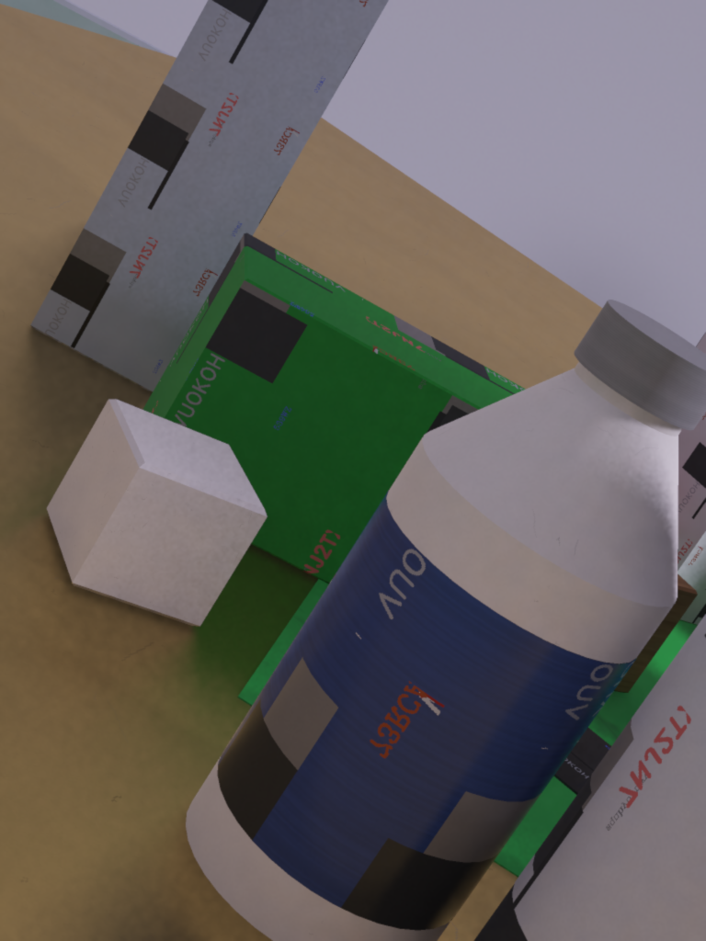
In the real scene, the bottle at pixel 459,651 and the point at 295,69 are separated by 318 millimetres, point to point.
Measured from the camera, the farther of the point at 682,760 and the point at 247,299 is the point at 247,299.
The photo places the block at pixel 154,514 at a depth of 472 millimetres.
Measured from the camera, the bottle at pixel 459,651 is 356 millimetres away.
